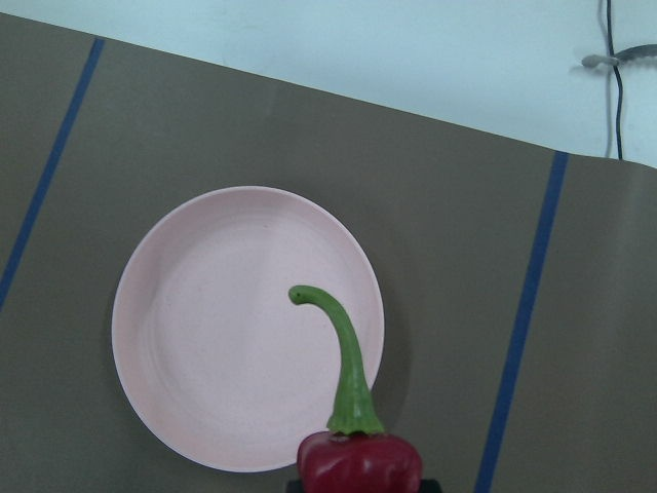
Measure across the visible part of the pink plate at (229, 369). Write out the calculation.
Physical size: about 20.0 cm
Edges: (145, 423), (342, 225)
Size in pixels = sqrt((342 - 145)^2 + (423 - 225)^2) = 279 px
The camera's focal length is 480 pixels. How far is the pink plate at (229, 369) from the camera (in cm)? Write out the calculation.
Depth = focal length * physical size / size in pixels = 480 * 20.0 / 279 = 34.4 cm
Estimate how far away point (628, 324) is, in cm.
33.9
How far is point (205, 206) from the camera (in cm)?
36.5
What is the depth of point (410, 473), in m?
0.132
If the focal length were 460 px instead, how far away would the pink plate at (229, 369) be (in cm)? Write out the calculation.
Depth = focal length * physical size / size in pixels = 460 * 20.0 / 279 = 33.0 cm
